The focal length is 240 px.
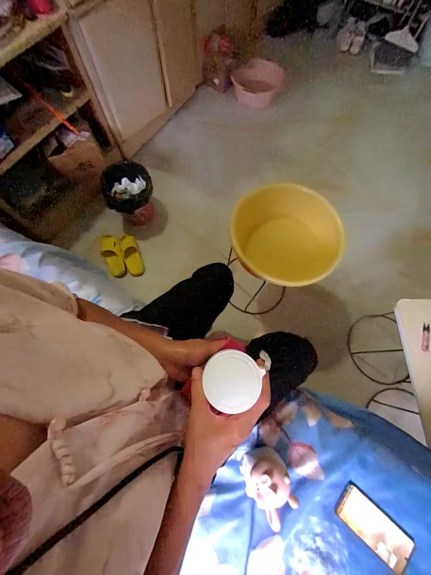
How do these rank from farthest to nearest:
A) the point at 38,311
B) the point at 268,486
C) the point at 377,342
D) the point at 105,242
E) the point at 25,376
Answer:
1. the point at 105,242
2. the point at 377,342
3. the point at 268,486
4. the point at 38,311
5. the point at 25,376

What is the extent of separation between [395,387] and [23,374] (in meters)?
1.40

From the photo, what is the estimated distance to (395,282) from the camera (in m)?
1.29

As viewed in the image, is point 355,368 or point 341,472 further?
point 355,368

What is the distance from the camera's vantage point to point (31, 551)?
0.496 feet

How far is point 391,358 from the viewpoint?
3.655 feet

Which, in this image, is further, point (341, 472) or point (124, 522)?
point (341, 472)

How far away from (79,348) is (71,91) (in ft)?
4.22

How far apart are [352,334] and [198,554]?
1.09 meters

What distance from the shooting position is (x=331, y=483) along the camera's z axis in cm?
53.5

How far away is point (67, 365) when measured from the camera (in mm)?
239

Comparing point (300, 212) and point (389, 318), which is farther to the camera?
point (389, 318)

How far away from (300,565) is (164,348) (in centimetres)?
54.6

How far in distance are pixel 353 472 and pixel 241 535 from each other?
0.28 m

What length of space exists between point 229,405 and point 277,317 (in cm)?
100.0

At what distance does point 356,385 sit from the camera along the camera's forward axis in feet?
3.81

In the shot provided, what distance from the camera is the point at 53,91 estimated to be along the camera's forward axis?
3.269 feet

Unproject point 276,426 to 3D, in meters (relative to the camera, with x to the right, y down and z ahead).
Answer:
(0.145, 0.329, 0.562)

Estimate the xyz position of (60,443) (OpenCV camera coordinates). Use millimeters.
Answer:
(-126, 127, 192)

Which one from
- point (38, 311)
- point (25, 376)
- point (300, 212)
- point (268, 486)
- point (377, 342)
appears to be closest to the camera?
point (25, 376)

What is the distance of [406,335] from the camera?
32.96 inches

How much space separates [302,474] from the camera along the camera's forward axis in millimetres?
536

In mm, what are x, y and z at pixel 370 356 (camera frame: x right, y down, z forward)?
(759, 339, 1160)
